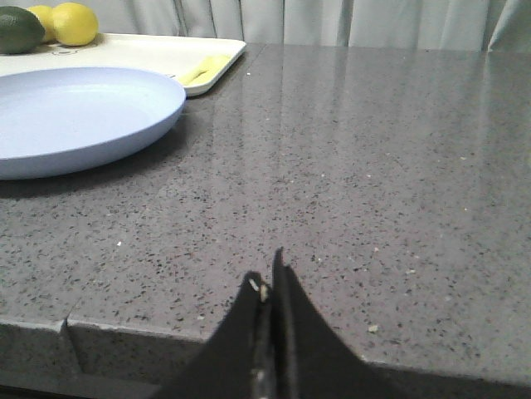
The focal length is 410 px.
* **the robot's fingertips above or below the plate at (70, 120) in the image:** Below.
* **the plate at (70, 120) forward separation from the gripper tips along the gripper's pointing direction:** 29.1 centimetres.
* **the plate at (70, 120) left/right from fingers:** Left by 18.8 centimetres.
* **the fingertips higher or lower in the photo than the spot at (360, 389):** Higher.
